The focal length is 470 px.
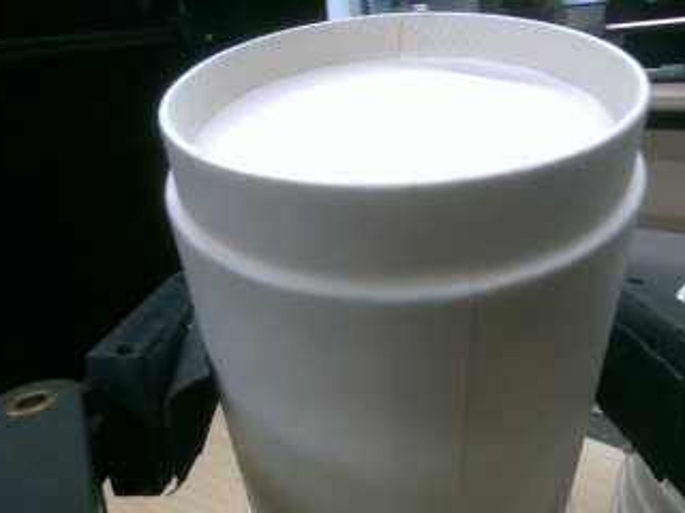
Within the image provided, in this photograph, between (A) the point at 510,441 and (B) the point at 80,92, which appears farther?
(B) the point at 80,92

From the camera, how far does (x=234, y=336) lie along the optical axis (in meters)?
0.060

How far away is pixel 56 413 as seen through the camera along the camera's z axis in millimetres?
62

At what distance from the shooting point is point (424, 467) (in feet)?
0.202

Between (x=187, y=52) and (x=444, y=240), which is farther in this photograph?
(x=187, y=52)

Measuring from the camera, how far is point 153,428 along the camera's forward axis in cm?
6.8

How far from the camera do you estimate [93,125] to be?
39.06 inches

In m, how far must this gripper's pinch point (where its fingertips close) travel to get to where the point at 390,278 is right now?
0.064

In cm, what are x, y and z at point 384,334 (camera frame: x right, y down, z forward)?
(0.5, 0.9, 5.1)

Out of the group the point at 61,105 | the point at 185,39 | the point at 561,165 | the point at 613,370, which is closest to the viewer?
the point at 561,165

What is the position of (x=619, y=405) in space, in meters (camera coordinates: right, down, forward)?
(0.049, 0.026, 0.080)

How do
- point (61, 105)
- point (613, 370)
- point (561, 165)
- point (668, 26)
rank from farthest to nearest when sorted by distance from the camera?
point (668, 26) > point (61, 105) > point (613, 370) > point (561, 165)

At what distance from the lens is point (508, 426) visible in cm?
6.1

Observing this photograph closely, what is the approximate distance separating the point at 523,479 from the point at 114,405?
6.0 centimetres

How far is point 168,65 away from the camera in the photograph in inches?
45.01

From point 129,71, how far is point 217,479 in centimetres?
95.0

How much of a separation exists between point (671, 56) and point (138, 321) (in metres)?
2.209

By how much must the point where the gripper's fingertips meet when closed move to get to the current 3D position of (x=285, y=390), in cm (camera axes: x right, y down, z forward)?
(-2.0, 1.1, -5.2)

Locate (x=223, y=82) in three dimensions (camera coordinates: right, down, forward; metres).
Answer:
(-0.020, -0.030, 0.080)

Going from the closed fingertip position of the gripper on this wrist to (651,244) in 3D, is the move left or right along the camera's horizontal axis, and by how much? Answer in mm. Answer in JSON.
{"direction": "right", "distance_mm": 1134}

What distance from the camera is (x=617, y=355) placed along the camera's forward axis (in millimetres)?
79

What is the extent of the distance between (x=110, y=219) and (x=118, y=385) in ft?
3.491

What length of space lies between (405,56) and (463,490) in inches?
3.05

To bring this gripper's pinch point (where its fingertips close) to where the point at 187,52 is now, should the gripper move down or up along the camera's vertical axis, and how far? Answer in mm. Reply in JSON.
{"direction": "up", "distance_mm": 525}

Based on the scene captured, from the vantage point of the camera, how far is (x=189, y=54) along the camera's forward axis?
119.1 centimetres

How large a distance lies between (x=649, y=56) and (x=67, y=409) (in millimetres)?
2213

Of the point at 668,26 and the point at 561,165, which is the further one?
the point at 668,26
